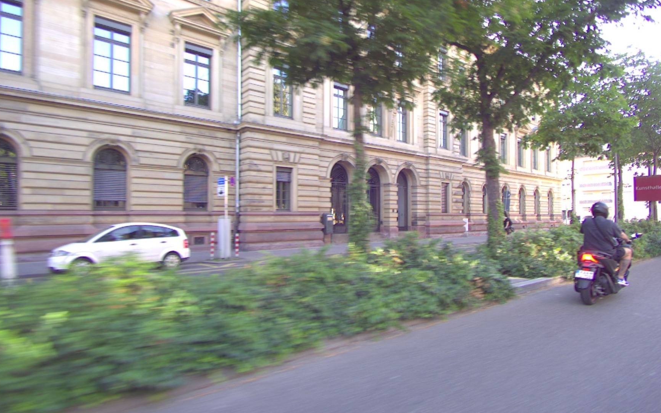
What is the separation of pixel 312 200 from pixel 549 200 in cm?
3409

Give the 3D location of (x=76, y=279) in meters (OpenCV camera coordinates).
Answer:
(-6.72, 1.86, 9.92)

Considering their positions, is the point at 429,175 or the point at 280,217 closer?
the point at 280,217

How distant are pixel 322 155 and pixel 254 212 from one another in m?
5.26

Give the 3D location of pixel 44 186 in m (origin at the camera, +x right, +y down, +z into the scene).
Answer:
(-10.29, -0.69, 13.51)

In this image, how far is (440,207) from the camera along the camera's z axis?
91.5 feet

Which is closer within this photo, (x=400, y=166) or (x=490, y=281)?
(x=490, y=281)

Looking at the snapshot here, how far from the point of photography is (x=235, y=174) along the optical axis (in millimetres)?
17998

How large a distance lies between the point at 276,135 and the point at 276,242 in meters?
5.13

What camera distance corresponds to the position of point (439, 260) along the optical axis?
21.0ft

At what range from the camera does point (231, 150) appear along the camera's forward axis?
59.1ft

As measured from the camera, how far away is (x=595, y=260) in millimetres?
6088

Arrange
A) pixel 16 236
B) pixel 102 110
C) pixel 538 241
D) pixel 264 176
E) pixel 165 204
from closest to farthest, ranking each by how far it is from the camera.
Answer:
pixel 538 241 → pixel 16 236 → pixel 102 110 → pixel 165 204 → pixel 264 176

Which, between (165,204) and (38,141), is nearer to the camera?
(38,141)

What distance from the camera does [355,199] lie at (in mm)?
7383

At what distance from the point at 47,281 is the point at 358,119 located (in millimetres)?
8822

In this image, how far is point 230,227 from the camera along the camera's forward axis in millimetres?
17858

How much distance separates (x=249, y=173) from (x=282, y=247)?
3.68m

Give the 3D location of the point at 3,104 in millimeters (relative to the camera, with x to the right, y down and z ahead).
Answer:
(-11129, -3323, 12764)

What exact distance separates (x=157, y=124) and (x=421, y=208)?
1754cm

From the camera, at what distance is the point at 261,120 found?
18.2 m

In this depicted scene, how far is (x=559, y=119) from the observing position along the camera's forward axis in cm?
1318

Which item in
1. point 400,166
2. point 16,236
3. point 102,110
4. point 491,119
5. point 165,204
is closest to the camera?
point 491,119
